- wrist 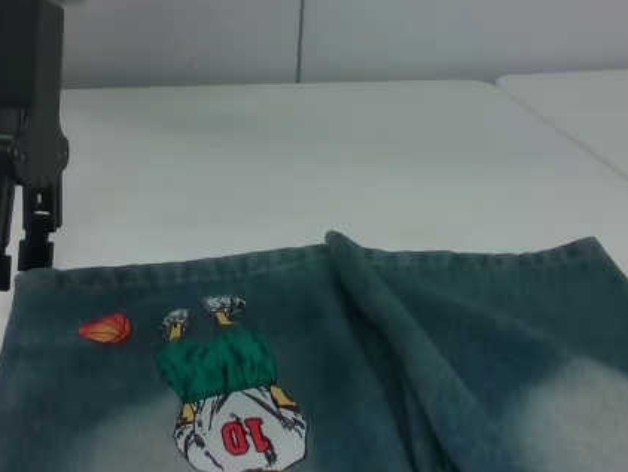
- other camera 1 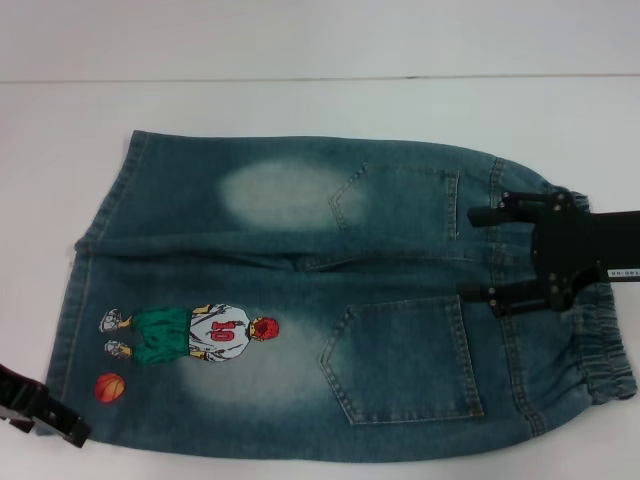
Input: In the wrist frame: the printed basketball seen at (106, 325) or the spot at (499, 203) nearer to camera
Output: the printed basketball seen at (106, 325)
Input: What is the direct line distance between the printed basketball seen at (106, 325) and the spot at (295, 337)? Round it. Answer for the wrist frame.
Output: approx. 10 cm
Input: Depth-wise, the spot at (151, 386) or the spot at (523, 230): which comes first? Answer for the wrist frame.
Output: the spot at (151, 386)
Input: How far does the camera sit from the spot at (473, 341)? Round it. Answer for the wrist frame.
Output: approx. 48 cm
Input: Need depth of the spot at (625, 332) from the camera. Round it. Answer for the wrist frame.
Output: approx. 49 cm
